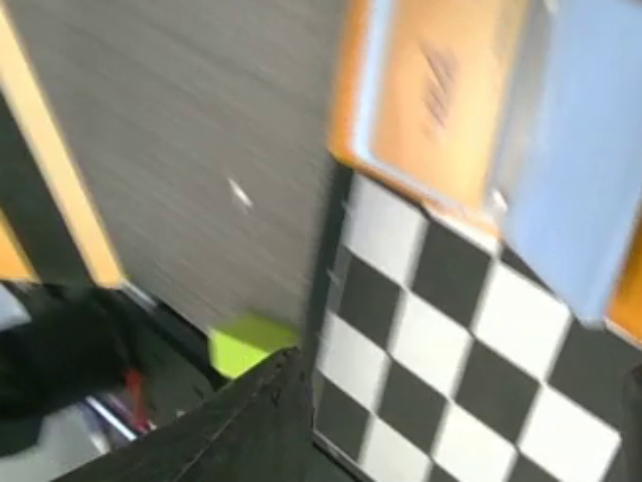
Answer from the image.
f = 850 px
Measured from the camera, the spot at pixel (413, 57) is 30.1 cm away.
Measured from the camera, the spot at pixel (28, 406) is 49.0 cm away.
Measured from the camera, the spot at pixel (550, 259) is 26.6 cm away.
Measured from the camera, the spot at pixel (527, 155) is 27.7 cm away.
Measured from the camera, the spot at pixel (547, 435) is 31.6 cm away.
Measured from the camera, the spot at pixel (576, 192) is 25.5 cm away.
